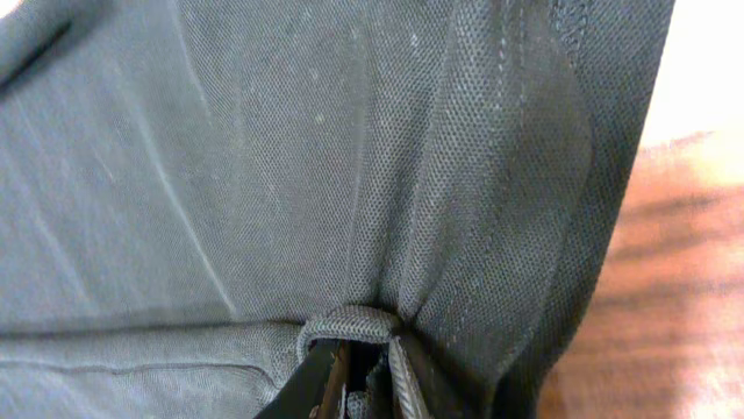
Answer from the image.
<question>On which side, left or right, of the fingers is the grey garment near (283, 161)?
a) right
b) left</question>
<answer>b</answer>
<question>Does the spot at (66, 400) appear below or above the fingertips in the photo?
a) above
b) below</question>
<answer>b</answer>
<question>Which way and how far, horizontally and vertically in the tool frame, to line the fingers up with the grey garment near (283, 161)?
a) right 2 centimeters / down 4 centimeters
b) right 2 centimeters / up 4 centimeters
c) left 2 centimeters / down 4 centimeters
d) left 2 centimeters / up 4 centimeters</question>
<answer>d</answer>
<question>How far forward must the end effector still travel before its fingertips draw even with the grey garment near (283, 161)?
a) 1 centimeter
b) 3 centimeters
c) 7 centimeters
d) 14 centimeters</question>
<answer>b</answer>
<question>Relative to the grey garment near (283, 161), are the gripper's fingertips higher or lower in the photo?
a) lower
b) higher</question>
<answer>a</answer>
